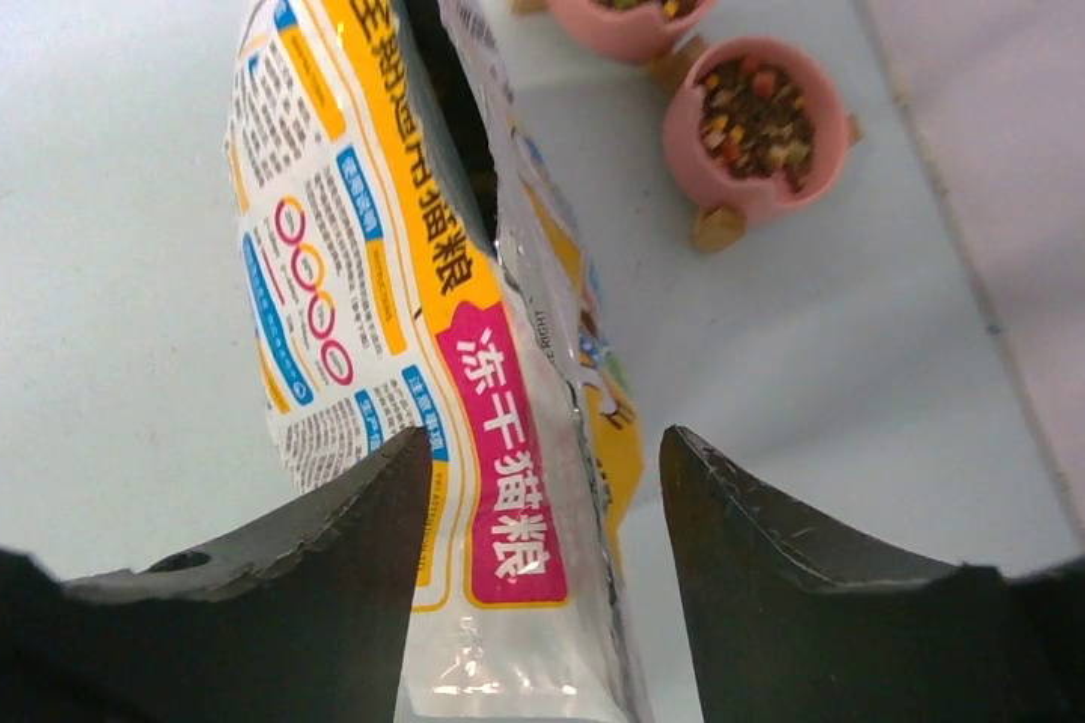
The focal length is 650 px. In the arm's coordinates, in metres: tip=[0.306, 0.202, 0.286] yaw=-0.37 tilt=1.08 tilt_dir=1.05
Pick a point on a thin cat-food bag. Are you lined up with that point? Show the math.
Thin cat-food bag: at (394, 317)
Going straight down, the gripper lands at: (512, 446)
Offset right in the image ≈ -0.033 m
Offset up in the image ≈ 0.043 m
Image right, in the arm's axes = (cos(yaw), sin(yaw)) = (cos(-0.37), sin(-0.37)) = (0.932, -0.362)
Image up, in the arm's axes = (-sin(yaw), cos(yaw)) = (0.362, 0.932)
Move = offset right * image right + offset up * image up = -0.033 * (0.932, -0.362) + 0.043 * (0.362, 0.932) = (-0.015, 0.052) m
New position = tip + move = (0.306, 0.202) + (-0.015, 0.052) = (0.291, 0.254) m
Distance to move = sqrt((-0.015)^2 + 0.052^2) = 0.054 m
Lined up (within 0.02 m)? 0.054 >= 0.02, so no
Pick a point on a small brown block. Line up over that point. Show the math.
Small brown block: at (718, 225)
Going straight down, the gripper lands at: (512, 446)
Offset right in the image ≈ 0.181 m
Offset up in the image ≈ 0.159 m
Image right, in the arm's axes = (cos(yaw), sin(yaw)) = (cos(-0.37), sin(-0.37)) = (0.932, -0.362)
Image up, in the arm's axes = (-sin(yaw), cos(yaw)) = (0.362, 0.932)
Move = offset right * image right + offset up * image up = 0.181 * (0.932, -0.362) + 0.159 * (0.362, 0.932) = (0.226, 0.083) m
New position = tip + move = (0.306, 0.202) + (0.226, 0.083) = (0.532, 0.285) m
Distance to move = sqrt(0.226^2 + 0.083^2) = 0.241 m
Lined up before moving (within 0.02 m)? 0.241 >= 0.02, so no
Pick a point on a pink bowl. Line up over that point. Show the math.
Pink bowl: at (761, 196)
Going straight down, the gripper lands at: (512, 446)
Offset right in the image ≈ 0.200 m
Offset up in the image ≈ 0.173 m
Image right, in the arm's axes = (cos(yaw), sin(yaw)) = (cos(-0.37), sin(-0.37)) = (0.932, -0.362)
Image up, in the arm's axes = (-sin(yaw), cos(yaw)) = (0.362, 0.932)
Move = offset right * image right + offset up * image up = 0.200 * (0.932, -0.362) + 0.173 * (0.362, 0.932) = (0.249, 0.089) m
New position = tip + move = (0.306, 0.202) + (0.249, 0.089) = (0.555, 0.291) m
Distance to move = sqrt(0.249^2 + 0.089^2) = 0.264 m
Lined up before moving (within 0.02 m)? 0.264 >= 0.02, so no
